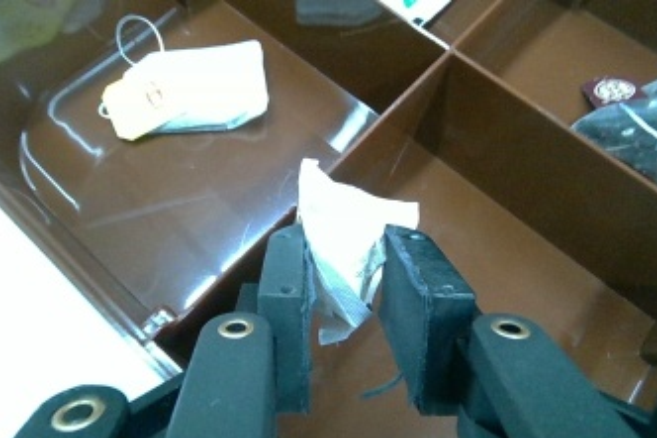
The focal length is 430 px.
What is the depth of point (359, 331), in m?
0.152
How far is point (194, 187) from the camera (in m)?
0.167
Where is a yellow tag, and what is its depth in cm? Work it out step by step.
Pixel: (137, 102)
Opposite edges: (109, 118), (167, 89)
Apparent span = sqrt((167 - 109)^2 + (118 - 89)^2) = 65 px
Real span ≈ 2.6 cm
Distance = focal length * real span / apparent span = 430 * 2.6 / 65 = 17.2 cm
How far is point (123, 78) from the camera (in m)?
0.176
